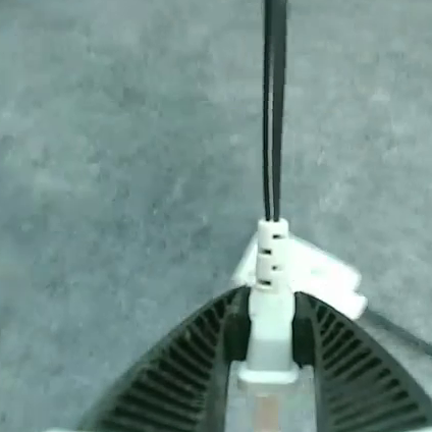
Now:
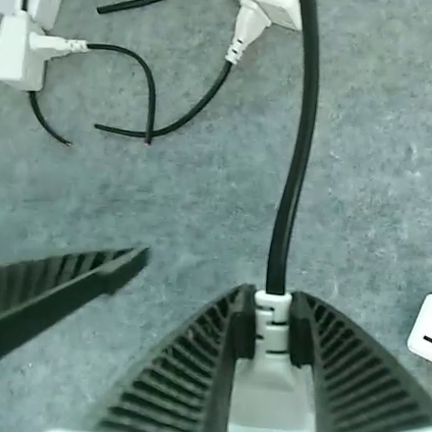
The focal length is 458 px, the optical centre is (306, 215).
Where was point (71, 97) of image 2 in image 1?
out of view
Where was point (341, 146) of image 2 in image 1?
[223, 48]
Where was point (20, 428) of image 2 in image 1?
out of view
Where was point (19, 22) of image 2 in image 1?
out of view
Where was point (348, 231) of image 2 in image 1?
[210, 136]
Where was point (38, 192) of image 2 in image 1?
out of view
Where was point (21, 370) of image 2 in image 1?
out of view
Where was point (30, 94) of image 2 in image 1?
out of view
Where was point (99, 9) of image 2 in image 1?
out of view
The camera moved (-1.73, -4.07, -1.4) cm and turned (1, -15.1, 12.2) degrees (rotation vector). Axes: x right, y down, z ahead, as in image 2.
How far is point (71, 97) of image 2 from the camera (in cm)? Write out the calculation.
In image 1: out of view, so can't triangulate
Depth ≈ 34.5 cm
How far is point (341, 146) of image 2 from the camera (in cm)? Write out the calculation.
In image 1: (223, 48)
Lens distortion: small
With the camera's turn undone = (223, 48) rotated by (-1, 15.1, -12.2) degrees = (312, 69)
Disparity in y = 69 - 146 = -77 px
Pixels from centre = 69 - 215 = -146 px
Depth = (focal length * move down - pixels from centre * move ahead) / disparity = (458 * (-4.07) - (-146) * (-1.4)) / (-77) = (-1864.06 - 204.4) / (-77) = -2068.46 / (-77) = 26.9 cm
